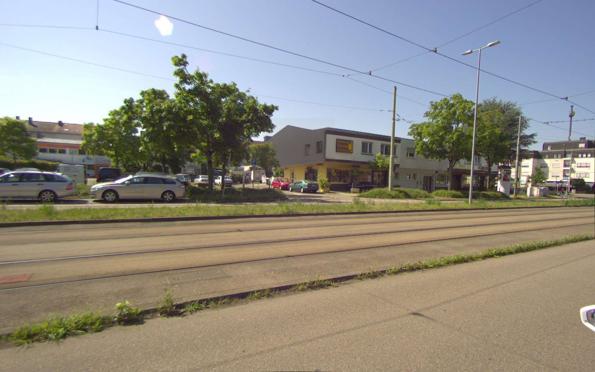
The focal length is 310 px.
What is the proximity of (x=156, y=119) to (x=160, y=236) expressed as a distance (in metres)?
14.7

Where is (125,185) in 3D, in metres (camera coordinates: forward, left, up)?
(16.27, 9.32, 0.14)

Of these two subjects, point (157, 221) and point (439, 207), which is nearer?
point (157, 221)

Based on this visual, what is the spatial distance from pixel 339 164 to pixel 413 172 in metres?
13.8

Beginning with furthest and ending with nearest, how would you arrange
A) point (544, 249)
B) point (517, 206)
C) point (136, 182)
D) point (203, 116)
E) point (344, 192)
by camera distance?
point (344, 192) → point (203, 116) → point (517, 206) → point (136, 182) → point (544, 249)

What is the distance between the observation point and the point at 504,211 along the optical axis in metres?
16.8

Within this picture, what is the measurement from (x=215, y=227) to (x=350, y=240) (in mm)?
3912

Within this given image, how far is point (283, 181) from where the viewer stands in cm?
3704

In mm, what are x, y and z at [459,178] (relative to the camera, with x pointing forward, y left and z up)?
(50673, -26443, 1564)

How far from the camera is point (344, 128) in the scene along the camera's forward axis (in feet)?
115

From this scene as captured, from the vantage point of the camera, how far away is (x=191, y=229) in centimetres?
830

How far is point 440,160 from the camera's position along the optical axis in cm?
4468

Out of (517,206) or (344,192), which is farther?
(344,192)

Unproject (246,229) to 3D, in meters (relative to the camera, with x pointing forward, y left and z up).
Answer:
(8.65, 1.51, -1.11)

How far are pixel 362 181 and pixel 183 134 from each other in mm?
23953

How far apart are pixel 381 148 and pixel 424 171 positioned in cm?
1175

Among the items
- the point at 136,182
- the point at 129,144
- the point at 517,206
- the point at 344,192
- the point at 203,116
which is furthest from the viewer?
the point at 129,144

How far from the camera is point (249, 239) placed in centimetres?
734

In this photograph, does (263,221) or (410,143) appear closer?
(263,221)

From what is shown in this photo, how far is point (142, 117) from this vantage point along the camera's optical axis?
2151 cm

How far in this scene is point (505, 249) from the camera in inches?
293

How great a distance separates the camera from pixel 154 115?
62.5 feet

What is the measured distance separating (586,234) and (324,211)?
352 inches
